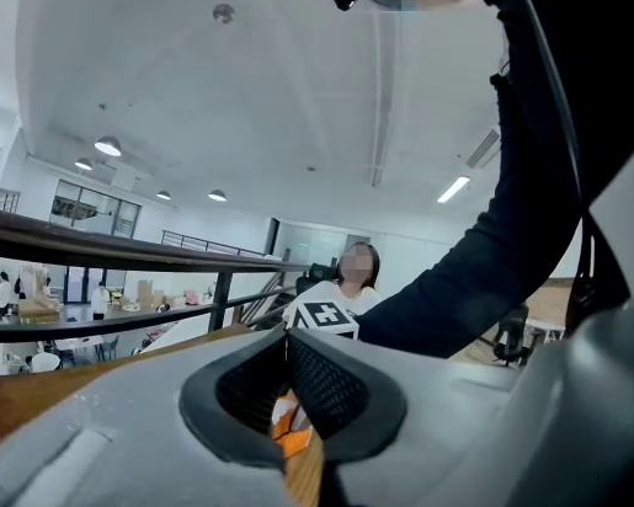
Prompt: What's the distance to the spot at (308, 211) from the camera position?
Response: Its depth is about 5.49 m.

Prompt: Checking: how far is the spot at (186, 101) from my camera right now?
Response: I'd say 2.34 m.

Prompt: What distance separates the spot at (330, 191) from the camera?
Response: It's about 5.34 m away.

